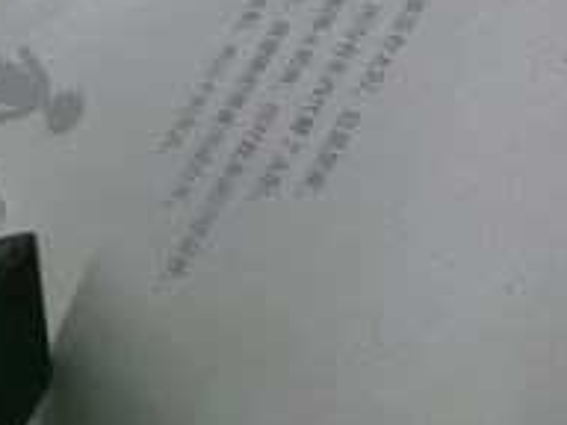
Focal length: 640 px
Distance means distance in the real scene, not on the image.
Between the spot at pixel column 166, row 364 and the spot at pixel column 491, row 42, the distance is seven centimetres.
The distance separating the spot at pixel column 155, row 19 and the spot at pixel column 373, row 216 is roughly six centimetres.
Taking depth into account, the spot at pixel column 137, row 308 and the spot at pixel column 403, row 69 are six centimetres apart.
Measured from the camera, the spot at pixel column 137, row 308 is nine centimetres away.
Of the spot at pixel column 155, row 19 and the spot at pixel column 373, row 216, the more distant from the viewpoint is the spot at pixel column 155, row 19.
